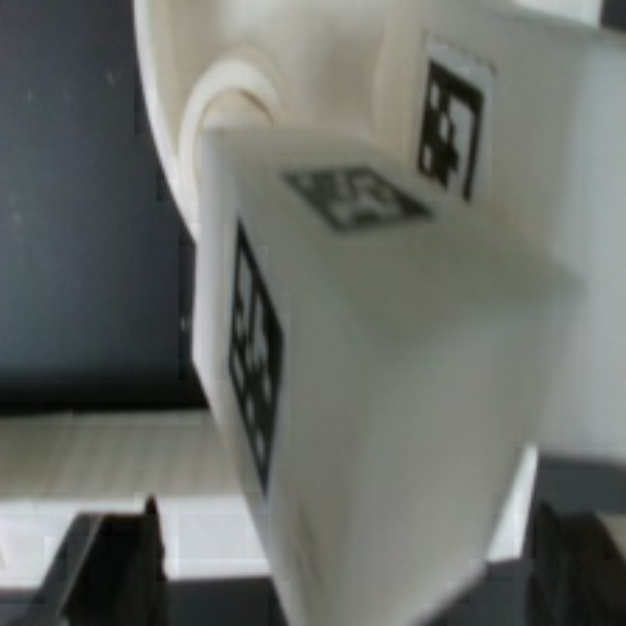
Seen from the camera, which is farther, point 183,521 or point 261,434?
point 183,521

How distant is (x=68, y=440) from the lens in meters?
0.167

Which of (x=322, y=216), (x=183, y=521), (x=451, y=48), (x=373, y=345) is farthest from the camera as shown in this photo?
(x=183, y=521)

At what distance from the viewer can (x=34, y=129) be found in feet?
0.489

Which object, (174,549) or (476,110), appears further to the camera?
(174,549)

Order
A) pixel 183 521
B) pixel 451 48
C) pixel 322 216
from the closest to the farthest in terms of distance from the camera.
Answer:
pixel 322 216
pixel 451 48
pixel 183 521

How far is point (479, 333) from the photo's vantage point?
52 mm

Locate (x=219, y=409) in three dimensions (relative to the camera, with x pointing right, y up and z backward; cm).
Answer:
(-2.1, -1.2, -9.6)

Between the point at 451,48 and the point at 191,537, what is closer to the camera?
the point at 451,48

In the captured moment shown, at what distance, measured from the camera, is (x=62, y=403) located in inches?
6.89

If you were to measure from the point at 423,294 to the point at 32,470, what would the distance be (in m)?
0.158

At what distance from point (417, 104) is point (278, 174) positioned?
0.040m

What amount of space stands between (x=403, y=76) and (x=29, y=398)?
0.519ft

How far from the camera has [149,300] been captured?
16.6 cm

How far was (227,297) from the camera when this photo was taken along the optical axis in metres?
0.086

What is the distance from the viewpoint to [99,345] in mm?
170

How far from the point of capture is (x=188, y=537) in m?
0.154

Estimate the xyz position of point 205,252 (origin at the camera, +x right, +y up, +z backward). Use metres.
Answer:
(-0.024, 0.007, -0.096)

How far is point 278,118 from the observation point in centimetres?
12.2

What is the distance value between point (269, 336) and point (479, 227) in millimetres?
35

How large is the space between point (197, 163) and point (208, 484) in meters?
0.065

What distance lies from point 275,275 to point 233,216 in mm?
18

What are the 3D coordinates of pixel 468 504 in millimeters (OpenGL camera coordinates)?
(22, -16, -65)
